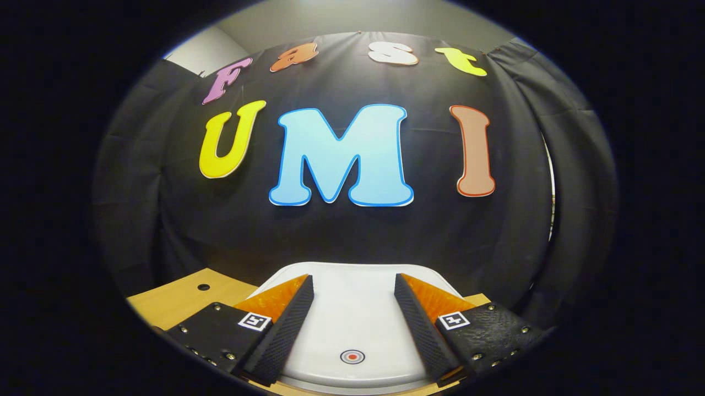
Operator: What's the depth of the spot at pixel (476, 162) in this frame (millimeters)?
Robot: Roughly 384 millimeters
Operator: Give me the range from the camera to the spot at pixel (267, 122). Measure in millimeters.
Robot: Roughly 424 millimeters
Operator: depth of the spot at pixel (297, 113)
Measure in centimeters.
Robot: Roughly 40.2 centimeters
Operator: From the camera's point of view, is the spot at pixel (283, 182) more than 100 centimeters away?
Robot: No
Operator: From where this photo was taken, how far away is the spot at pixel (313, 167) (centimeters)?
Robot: Roughly 39.5 centimeters
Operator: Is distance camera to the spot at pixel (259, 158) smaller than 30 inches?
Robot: Yes
